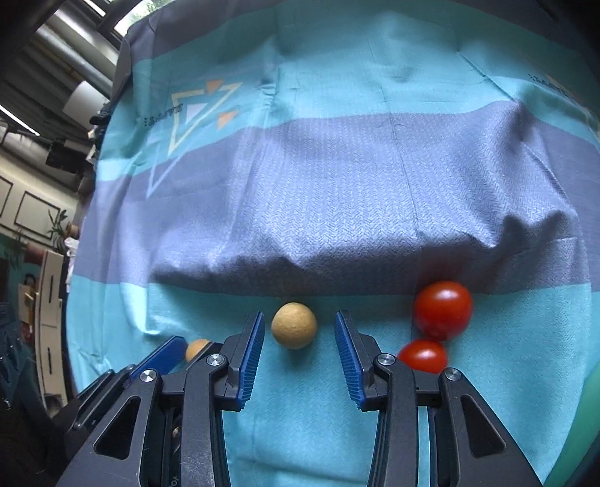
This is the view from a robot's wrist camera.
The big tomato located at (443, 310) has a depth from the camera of 0.090 metres.
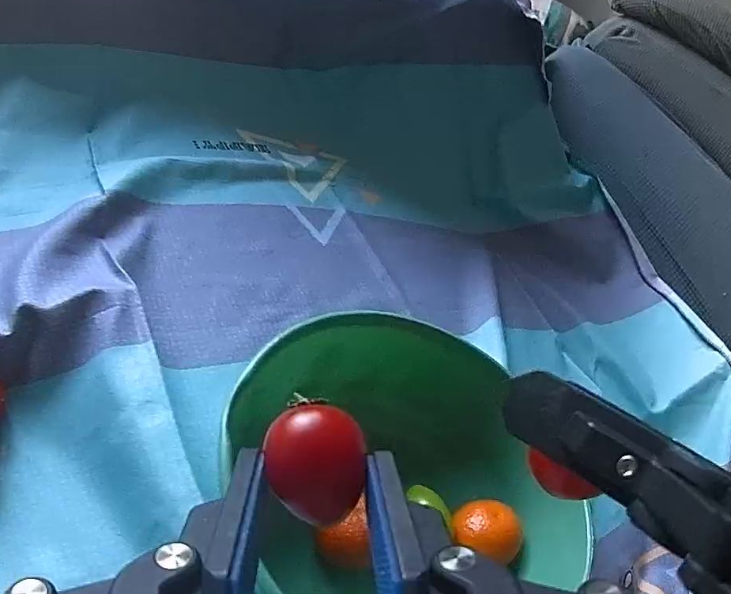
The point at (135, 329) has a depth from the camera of 0.248 metres.
